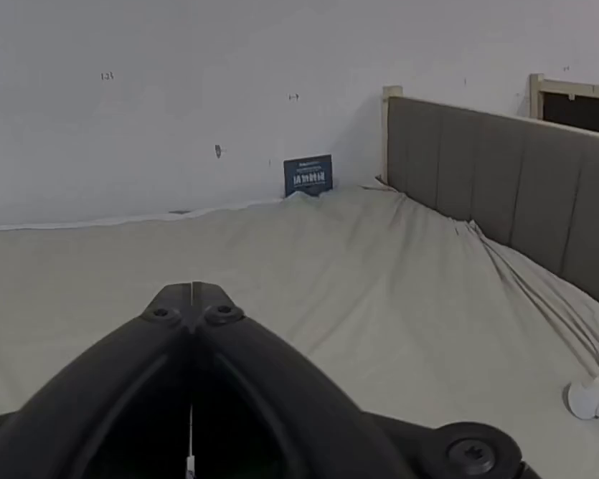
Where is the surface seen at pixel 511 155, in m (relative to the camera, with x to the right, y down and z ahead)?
(0.483, -0.151, 0.846)

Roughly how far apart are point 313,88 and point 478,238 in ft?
2.499

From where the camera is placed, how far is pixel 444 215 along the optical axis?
1120 mm

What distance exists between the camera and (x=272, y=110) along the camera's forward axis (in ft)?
4.364

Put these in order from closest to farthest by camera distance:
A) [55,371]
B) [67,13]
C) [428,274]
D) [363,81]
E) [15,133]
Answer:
[55,371] < [428,274] < [67,13] < [15,133] < [363,81]

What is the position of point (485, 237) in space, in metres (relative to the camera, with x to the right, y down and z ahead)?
(0.454, 0.020, 0.960)

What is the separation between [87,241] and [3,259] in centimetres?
24.7

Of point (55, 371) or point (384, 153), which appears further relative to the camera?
point (384, 153)

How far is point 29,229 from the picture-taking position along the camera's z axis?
109.0cm

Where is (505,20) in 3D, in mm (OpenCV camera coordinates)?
(966, -856, 1504)

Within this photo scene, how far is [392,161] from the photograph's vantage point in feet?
4.508

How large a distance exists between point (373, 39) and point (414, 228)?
724 mm

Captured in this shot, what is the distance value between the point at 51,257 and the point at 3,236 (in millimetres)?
254

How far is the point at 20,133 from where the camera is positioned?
109.0 cm

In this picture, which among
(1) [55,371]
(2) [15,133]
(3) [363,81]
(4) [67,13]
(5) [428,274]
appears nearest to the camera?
(1) [55,371]

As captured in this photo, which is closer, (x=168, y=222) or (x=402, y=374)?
(x=402, y=374)

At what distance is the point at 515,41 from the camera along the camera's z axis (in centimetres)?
155.8

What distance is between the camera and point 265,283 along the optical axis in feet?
2.923

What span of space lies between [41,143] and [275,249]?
850 mm

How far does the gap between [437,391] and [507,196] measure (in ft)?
1.601

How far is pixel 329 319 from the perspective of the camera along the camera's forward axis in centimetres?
77.1

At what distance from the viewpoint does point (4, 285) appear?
2.609ft

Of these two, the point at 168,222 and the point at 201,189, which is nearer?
the point at 168,222
